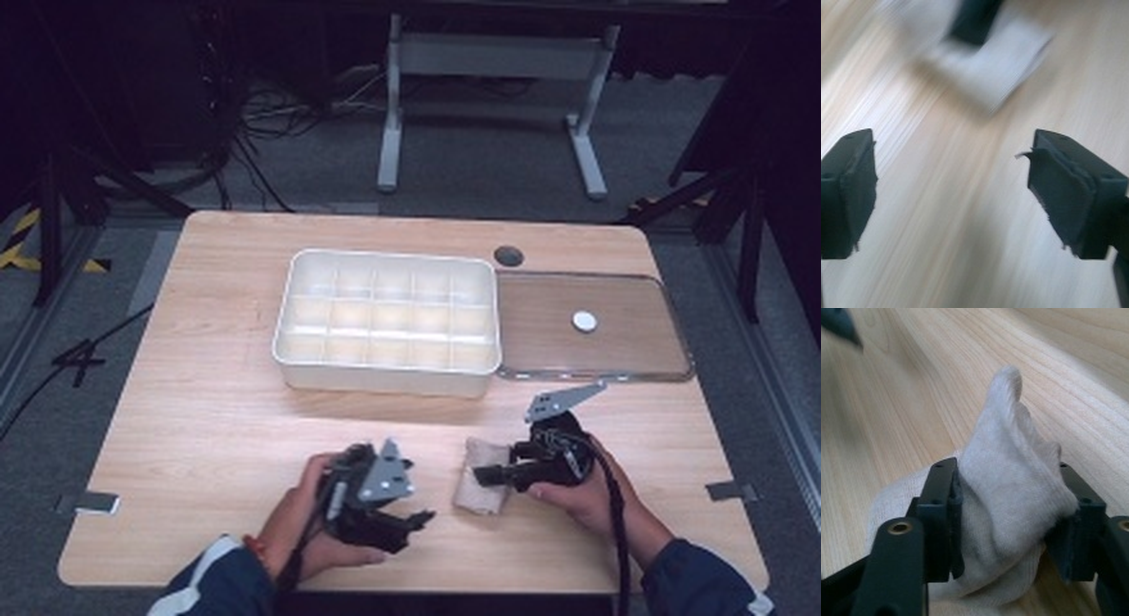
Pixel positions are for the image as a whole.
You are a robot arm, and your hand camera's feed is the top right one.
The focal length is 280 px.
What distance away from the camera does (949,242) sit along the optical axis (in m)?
0.13

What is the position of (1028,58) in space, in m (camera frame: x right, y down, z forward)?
(0.033, -0.061, 0.185)

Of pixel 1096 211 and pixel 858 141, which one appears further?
pixel 858 141

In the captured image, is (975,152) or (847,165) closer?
(847,165)

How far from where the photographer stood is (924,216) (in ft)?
0.44

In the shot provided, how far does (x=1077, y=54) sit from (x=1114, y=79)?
0.089ft

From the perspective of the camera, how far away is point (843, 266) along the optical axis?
0.12 m

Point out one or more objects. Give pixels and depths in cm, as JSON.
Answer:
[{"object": "blurred sock", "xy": [988, 66], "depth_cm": 18.1}]

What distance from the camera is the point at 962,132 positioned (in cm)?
15.8

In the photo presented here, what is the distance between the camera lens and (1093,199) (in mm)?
71

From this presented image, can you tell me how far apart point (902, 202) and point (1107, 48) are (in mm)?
162

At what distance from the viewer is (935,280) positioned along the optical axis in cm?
12.3

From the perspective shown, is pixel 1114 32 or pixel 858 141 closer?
pixel 858 141

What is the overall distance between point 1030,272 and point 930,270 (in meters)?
0.04

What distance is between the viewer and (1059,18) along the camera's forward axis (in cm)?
20.4

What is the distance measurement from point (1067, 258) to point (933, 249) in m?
0.06

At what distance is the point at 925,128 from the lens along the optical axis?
0.516ft

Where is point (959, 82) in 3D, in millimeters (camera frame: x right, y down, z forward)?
(-11, -44, 174)
